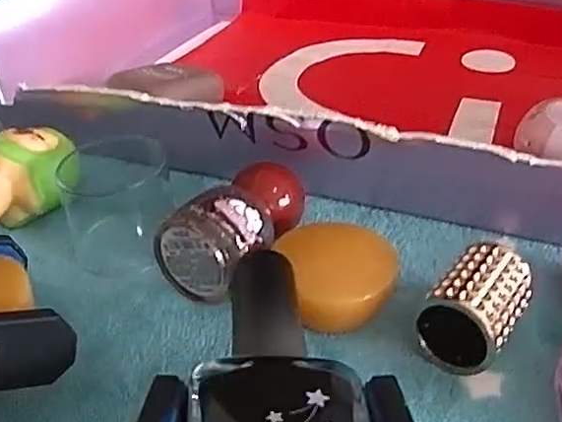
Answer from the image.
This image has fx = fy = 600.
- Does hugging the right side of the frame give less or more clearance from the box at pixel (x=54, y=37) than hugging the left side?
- more
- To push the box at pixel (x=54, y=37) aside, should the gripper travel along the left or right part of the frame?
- left
